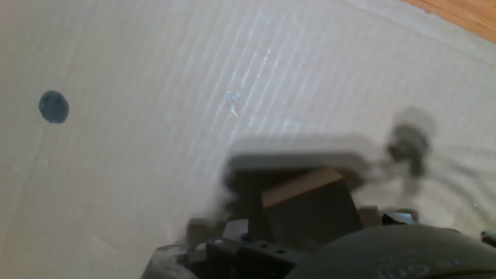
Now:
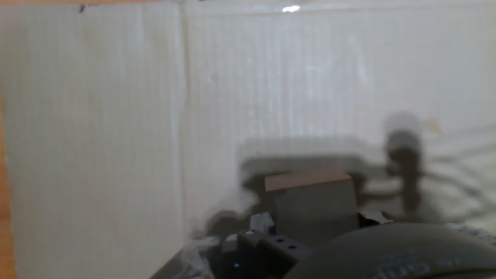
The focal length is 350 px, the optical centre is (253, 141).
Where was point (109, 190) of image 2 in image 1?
out of view
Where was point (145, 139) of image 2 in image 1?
out of view
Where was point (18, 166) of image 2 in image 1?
out of view
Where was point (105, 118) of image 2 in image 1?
out of view
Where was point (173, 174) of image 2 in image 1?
out of view
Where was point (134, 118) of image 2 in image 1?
out of view
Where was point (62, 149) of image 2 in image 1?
out of view
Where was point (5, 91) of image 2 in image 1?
out of view
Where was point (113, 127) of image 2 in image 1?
out of view
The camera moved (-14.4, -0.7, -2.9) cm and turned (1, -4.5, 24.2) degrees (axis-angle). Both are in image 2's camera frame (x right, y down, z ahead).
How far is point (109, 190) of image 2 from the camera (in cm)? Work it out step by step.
Same point in image 1: out of view, so can't triangulate
Depth by eye ≈ 29.0 cm
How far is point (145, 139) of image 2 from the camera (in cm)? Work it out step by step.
Same point in image 1: out of view, so can't triangulate
Depth by eye ≈ 28.6 cm
